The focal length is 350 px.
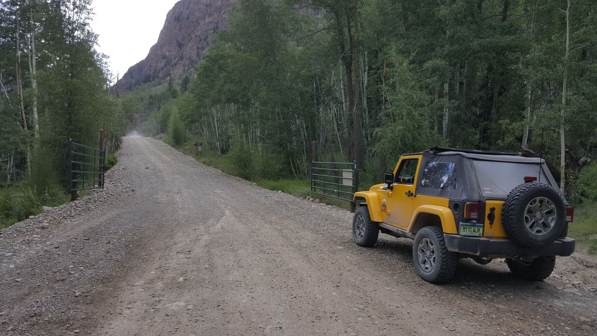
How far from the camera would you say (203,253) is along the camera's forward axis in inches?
230

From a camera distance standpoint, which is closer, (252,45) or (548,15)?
(548,15)

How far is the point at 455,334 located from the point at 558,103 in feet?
35.6

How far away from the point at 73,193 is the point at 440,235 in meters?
10.7

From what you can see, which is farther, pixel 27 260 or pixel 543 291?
pixel 27 260

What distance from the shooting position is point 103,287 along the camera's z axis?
14.1 feet

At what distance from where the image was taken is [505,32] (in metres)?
15.3

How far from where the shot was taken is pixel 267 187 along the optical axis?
680 inches

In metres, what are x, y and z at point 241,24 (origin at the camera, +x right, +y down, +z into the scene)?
(-3.67, -9.31, 22.61)

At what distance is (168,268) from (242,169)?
1632 cm

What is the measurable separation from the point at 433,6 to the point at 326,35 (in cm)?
725

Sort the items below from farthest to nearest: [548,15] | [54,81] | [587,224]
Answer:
[548,15]
[54,81]
[587,224]

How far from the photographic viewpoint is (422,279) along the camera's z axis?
4785 mm

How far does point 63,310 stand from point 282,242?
3.70 meters

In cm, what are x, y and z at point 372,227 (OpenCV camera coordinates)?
(135, 108, 638)

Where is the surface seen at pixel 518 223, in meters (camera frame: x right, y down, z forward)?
(2.54, 0.64, 4.02)

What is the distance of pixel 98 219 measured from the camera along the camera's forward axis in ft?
28.2

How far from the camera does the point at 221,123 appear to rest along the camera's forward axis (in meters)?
38.6

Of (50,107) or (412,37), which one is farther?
(412,37)

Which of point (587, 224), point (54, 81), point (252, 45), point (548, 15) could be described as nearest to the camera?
point (587, 224)

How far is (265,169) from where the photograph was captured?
65.0 feet

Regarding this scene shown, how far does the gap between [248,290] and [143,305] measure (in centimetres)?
117

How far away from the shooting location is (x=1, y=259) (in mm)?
5418
